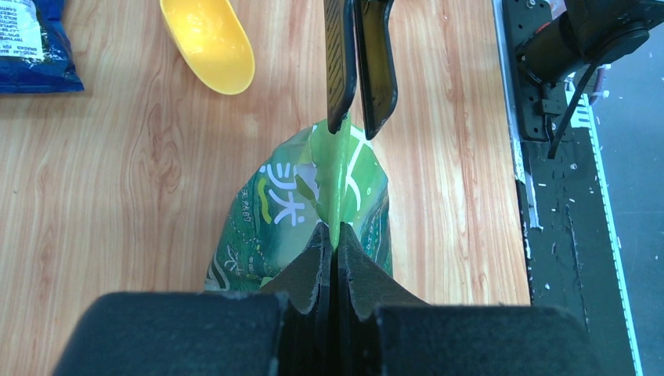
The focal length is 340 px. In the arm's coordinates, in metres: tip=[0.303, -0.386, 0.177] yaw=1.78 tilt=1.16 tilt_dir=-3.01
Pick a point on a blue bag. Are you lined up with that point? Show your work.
Blue bag: pixel (37, 70)
Spot straight below the gripper: (299, 256)
Error right in the picture ≈ -0.200 m
Error up in the picture ≈ 0.122 m
Picture right, in the arm's axes = (cos(yaw), sin(yaw)) = (cos(1.78), sin(1.78)) = (-0.208, 0.978)
Picture up, in the arm's axes = (-sin(yaw), cos(yaw)) = (-0.978, -0.208)
Move = error right × picture right + error up × picture up = -0.200 × (-0.208, 0.978) + 0.122 × (-0.978, -0.208) = (-0.078, -0.221) m
New position = tip + move = (0.303, -0.386) + (-0.078, -0.221) = (0.225, -0.607) m
Length of the move = √((-0.078)² + (-0.221)²) = 0.234 m
Lined up (within 0.02 m)? 0.234 ≥ 0.02, so no
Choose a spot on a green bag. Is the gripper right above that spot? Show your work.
Green bag: pixel (319, 182)
Spot straight below the gripper: (299, 256)
Error right in the picture ≈ -0.008 m (measured in the arm's xy plane; from this camera angle, the point appears right of the landing spot)
Error up in the picture ≈ 0.021 m
Picture right, in the arm's axes = (cos(yaw), sin(yaw)) = (cos(1.78), sin(1.78)) = (-0.208, 0.978)
Picture up, in the arm's axes = (-sin(yaw), cos(yaw)) = (-0.978, -0.208)
Move = error right × picture right + error up × picture up = -0.008 × (-0.208, 0.978) + 0.021 × (-0.978, -0.208) = (-0.019, -0.012) m
New position = tip + move = (0.303, -0.386) + (-0.019, -0.012) = (0.284, -0.398) m
Length of the move = √((-0.019)² + (-0.012)²) = 0.022 m
Lined up (within 0.02 m)? 0.022 ≥ 0.02, so no
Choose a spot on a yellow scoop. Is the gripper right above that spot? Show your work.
Yellow scoop: pixel (203, 25)
Spot straight below the gripper: (299, 256)
Error right in the picture ≈ -0.100 m
Error up in the picture ≈ 0.206 m
Picture right, in the arm's axes = (cos(yaw), sin(yaw)) = (cos(1.78), sin(1.78)) = (-0.208, 0.978)
Picture up, in the arm's axes = (-sin(yaw), cos(yaw)) = (-0.978, -0.208)
Move = error right × picture right + error up × picture up = -0.100 × (-0.208, 0.978) + 0.206 × (-0.978, -0.208) = (-0.181, -0.141) m
New position = tip + move = (0.303, -0.386) + (-0.181, -0.141) = (0.122, -0.527) m
Length of the move = √((-0.181)² + (-0.141)²) = 0.229 m
Lined up (within 0.02 m)? 0.229 ≥ 0.02, so no
